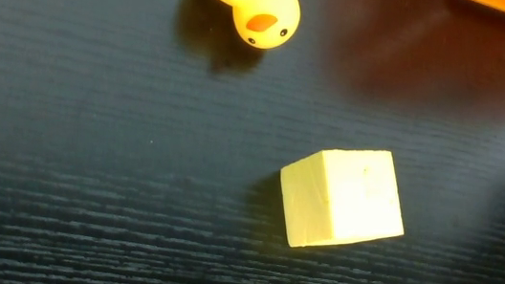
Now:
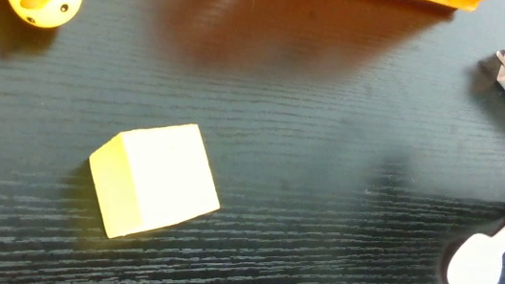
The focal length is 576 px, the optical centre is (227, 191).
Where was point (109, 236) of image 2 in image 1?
[290, 245]
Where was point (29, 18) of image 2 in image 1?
[250, 39]
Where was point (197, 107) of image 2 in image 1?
[380, 135]
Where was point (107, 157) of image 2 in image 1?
[301, 171]
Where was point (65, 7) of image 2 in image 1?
[284, 31]
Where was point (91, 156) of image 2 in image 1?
[283, 169]
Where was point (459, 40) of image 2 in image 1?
out of view
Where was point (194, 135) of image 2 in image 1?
[387, 161]
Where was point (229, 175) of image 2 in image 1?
[403, 204]
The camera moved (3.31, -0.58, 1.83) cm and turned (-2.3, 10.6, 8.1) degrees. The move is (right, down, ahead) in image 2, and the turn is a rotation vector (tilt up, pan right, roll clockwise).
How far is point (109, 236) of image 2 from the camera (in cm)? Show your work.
Match in image 1: (290, 245)
Lens distortion: small
Corrected for the turn = (290, 245) rotated by (2.3, -10.6, -8.1) degrees = (189, 220)
Disparity in x = 189 - 109 = 80 px
Pixels from centre = 189 - 227 = -38 px
Depth = (focal length * move right - pixels from centre * move ahead) / disparity = (576 * 3.31 - (-38) * 1.83) / 80 = (1906.56 - (-69.54)) / 80 = 1976.1 / 80 = 24.7 cm
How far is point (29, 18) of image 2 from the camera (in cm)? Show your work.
Match in image 1: (250, 39)
Lens distortion: small
Corrected for the turn = (250, 39) rotated by (2.3, -10.6, -8.1) degrees = (119, 18)
Disparity in x = 119 - 29 = 90 px
Pixels from centre = 119 - 227 = -108 px
Depth = (focal length * move right - pixels from centre * move ahead) / disparity = (576 * 3.31 - (-108) * 1.83) / 90 = (1906.56 - (-197.64)) / 90 = 2104.2 / 90 = 23.4 cm
